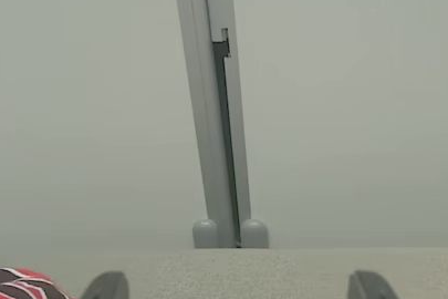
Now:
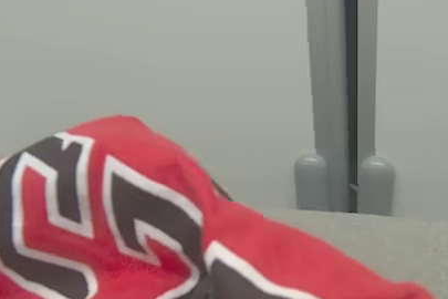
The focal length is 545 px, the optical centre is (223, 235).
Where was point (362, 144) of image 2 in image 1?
[242, 211]
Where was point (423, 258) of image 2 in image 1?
[266, 266]
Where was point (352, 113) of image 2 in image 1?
[232, 188]
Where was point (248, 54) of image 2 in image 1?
[152, 147]
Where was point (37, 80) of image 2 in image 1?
out of view
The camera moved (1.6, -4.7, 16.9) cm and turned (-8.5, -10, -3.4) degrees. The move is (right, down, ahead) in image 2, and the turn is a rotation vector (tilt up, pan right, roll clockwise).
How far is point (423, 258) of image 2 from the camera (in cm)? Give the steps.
Same point in image 1: (266, 266)
Lens distortion: small
Without the rotation = (266, 266) rotated by (8.5, 10, 3.4) degrees = (365, 190)
Shift in y = 190 - 258 = -68 px
Pixels from centre = 190 - 235 = -45 px
Depth = (focal length × move down - pixels from centre × move ahead) / shift = (545 × (-4.7) - (-45) × 16.9) / (-68) = (-2561.5 - (-760.5)) / (-68) = -1801 / (-68) = 26.5 cm
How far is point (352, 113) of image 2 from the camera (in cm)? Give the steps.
Same point in image 1: (232, 188)
Lens distortion: small
Without the rotation = (232, 188) rotated by (8.5, 10, 3.4) degrees = (335, 107)
Shift in x = 335 - 352 = -17 px
Pixels from centre = 335 - 223 = 112 px
Depth = (focal length × move right - pixels from centre × move ahead) / shift = (545 × 1.6 - 112 × 16.9) / (-17) = (872 - 1892.8) / (-17) = -1020.8 / (-17) = 60.0 cm
